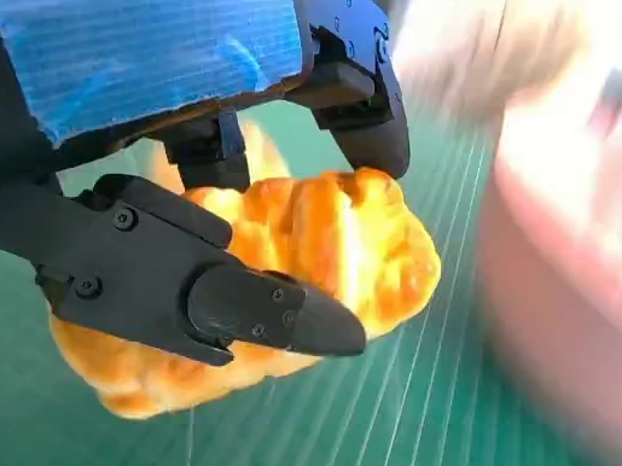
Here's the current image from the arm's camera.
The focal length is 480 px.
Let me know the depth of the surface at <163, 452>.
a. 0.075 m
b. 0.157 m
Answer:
b
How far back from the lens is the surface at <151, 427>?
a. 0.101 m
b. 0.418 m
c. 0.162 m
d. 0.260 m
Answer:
c
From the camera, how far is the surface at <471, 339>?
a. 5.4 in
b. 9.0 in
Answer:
b
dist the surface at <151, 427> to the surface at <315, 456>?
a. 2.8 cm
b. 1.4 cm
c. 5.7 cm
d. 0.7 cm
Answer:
c
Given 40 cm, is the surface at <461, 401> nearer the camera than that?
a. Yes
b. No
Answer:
a
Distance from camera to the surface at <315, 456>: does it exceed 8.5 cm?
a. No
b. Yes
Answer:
b
